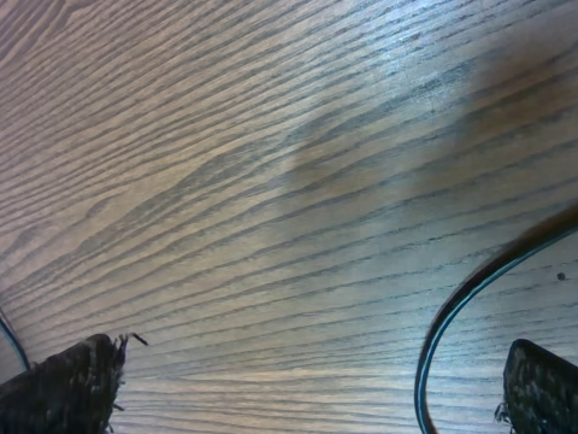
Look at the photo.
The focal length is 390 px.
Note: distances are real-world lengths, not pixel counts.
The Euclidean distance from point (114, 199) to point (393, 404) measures 7.1 in.
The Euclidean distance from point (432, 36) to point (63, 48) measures 6.7 in.
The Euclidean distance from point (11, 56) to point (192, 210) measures 4.8 in.
